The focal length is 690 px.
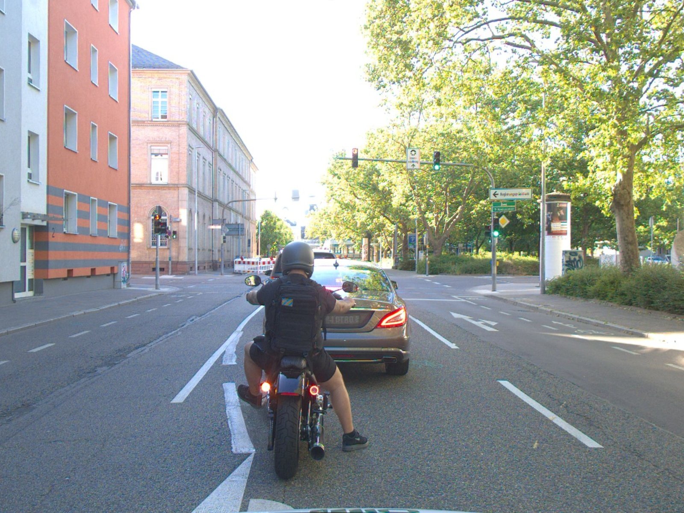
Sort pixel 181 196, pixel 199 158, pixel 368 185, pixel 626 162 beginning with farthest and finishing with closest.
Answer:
pixel 368 185 > pixel 199 158 > pixel 181 196 > pixel 626 162

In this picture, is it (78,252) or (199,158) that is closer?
(78,252)

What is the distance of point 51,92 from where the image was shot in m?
21.8

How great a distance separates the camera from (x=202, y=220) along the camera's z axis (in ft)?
180

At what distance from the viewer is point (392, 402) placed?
287 inches

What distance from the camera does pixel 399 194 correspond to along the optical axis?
5864 cm

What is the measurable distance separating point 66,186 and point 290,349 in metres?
20.6

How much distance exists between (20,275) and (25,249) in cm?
179

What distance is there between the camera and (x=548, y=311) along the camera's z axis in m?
20.7

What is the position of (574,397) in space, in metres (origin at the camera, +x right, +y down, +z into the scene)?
(2.58, 1.49, 7.70)

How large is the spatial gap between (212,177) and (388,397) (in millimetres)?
54022

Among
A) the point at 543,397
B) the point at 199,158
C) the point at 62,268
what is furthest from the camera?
the point at 199,158

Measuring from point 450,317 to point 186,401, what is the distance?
11024mm

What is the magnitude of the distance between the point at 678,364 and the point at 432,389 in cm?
465

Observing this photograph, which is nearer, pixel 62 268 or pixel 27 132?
pixel 27 132

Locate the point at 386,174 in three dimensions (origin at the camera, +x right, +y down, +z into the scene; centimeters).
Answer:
(380, -672, 5924)

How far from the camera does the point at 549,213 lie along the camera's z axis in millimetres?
32443

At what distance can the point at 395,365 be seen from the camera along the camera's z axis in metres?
8.64

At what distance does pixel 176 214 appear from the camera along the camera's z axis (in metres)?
47.9

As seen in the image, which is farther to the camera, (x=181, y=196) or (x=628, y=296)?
(x=181, y=196)

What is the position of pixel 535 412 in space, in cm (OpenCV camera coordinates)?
(190, 146, 684)

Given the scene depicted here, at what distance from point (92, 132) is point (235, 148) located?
49319 mm

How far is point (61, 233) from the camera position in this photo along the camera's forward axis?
2266 centimetres
